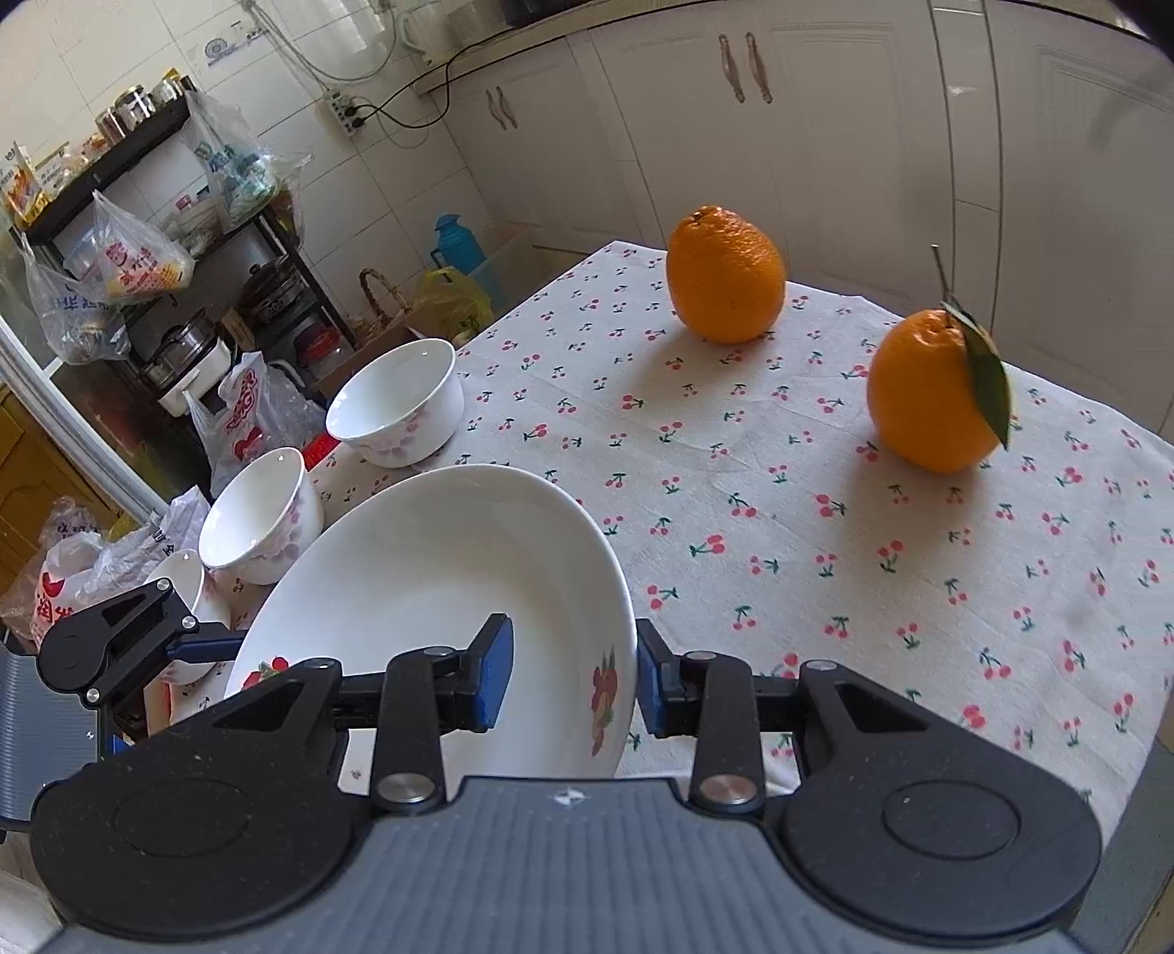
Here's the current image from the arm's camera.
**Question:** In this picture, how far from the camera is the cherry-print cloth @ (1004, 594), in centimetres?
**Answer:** Close to 19.1 centimetres.

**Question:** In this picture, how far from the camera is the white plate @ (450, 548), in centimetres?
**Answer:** Close to 19.9 centimetres.

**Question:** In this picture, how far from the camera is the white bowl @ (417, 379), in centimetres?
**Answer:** Close to 42.0 centimetres.

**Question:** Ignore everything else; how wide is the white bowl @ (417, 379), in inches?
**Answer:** About 3.5 inches across.

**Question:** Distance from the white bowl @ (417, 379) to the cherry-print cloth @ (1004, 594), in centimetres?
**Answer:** Straight line: 42.1 centimetres.

